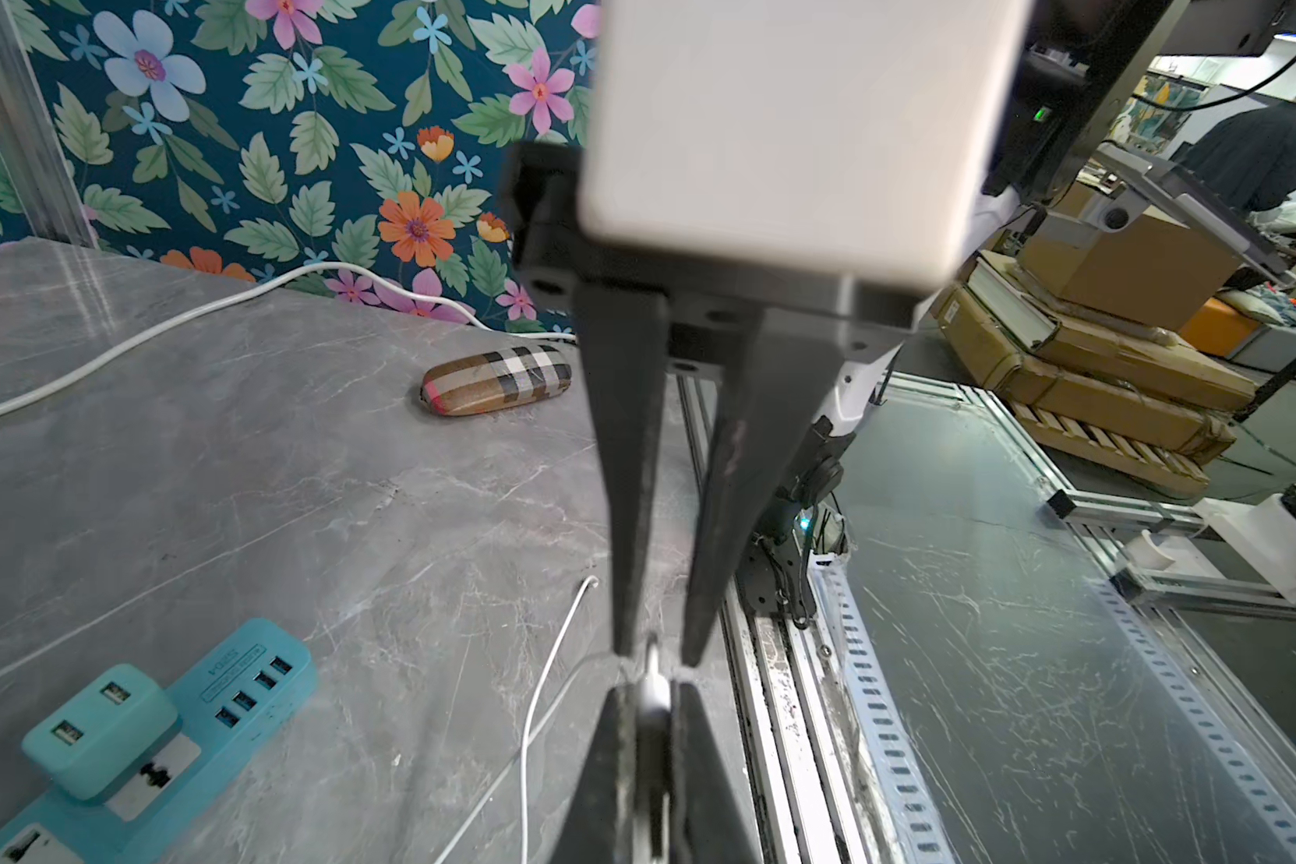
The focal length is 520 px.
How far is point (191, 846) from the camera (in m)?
0.27
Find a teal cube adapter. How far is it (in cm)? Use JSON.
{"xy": [97, 727], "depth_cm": 24.5}
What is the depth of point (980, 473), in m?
0.76
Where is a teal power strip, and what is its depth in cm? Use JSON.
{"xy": [257, 689], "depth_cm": 30.4}
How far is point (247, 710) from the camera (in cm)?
29.7
